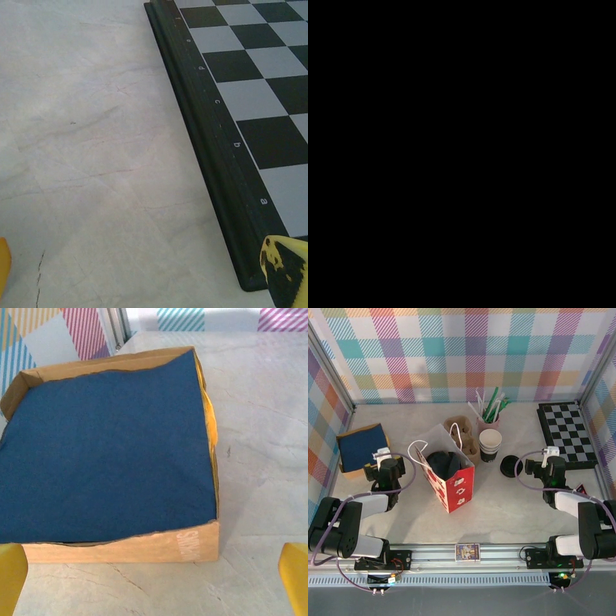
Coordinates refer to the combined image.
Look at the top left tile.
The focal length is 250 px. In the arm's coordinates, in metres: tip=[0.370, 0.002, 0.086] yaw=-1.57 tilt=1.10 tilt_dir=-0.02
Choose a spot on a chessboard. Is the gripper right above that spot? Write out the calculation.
Chessboard: at (263, 96)
Where the gripper would land: (132, 285)
Error right in the picture ≈ 0.099 m
Error up in the picture ≈ 0.120 m
Picture right, in the arm's axes = (cos(yaw), sin(yaw)) = (cos(-1.57), sin(-1.57)) = (0.001, -1.000)
Picture up, in the arm's axes = (-sin(yaw), cos(yaw)) = (1.000, 0.001)
Move = error right · picture right + error up · picture up = 0.099 · (0.001, -1.000) + 0.120 · (1.000, 0.001) = (0.120, -0.099) m
New position = tip + move = (0.370, 0.002) + (0.120, -0.099) = (0.490, -0.097) m
Length of the move = √(0.120² + (-0.099)²) = 0.156 m
Lined up (within 0.02 m)? 0.156 ≥ 0.02, so no
